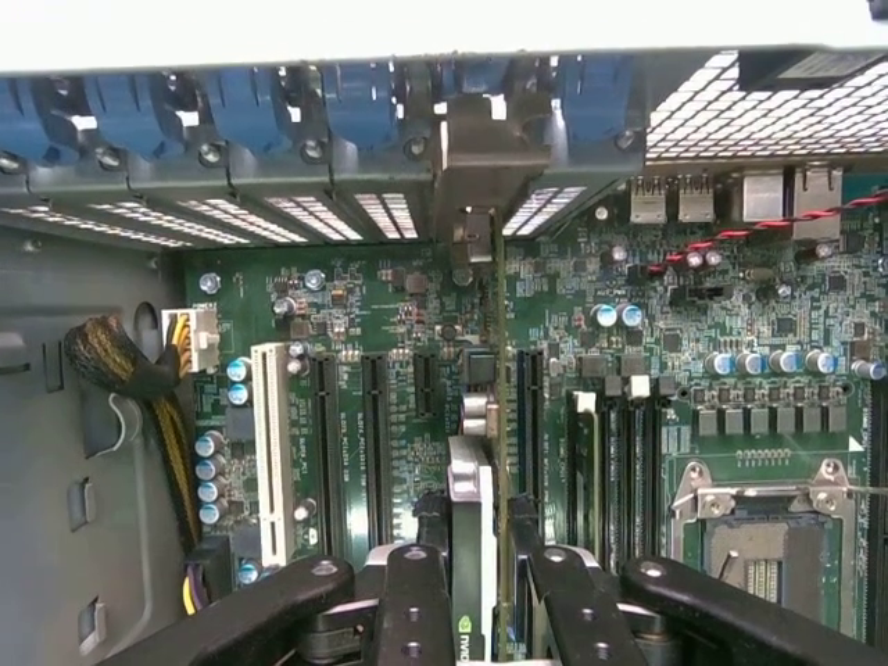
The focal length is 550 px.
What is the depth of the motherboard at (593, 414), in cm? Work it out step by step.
Real size ≈ 27.2 cm
Edges: (196, 403), (871, 422)
Size in the image = √((871 − 196)² + (422 − 403)²) = 675 px
Distance from the camera = focal length × real size / size in the image = 550 × 27.2 / 675 = 22.2 cm
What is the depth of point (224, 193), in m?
0.12
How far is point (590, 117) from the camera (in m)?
0.10
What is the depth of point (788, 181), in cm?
18.6
